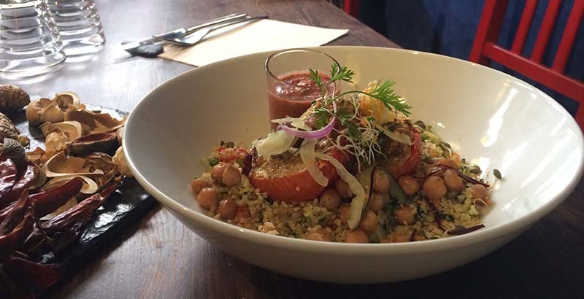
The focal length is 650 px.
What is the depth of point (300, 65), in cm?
67.6
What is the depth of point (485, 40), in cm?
93.9
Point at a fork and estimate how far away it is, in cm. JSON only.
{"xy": [206, 31], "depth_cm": 90.2}
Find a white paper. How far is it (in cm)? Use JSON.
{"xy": [251, 41], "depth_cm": 88.1}
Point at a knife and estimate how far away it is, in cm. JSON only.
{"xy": [182, 31], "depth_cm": 88.0}
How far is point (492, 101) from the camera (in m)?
0.630
